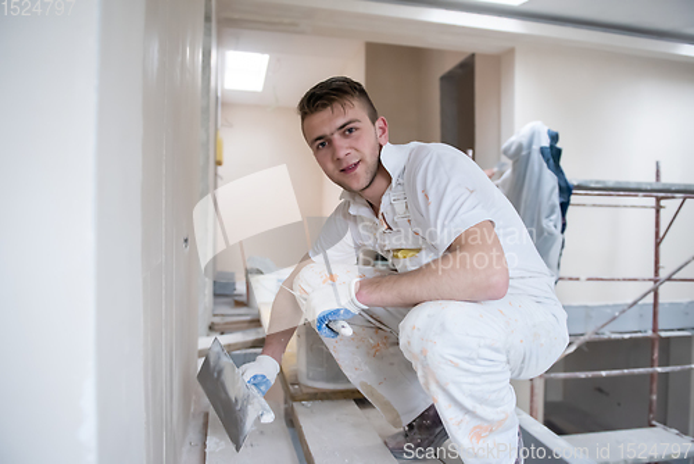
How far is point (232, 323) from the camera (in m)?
2.470
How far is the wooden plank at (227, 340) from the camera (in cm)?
218.0
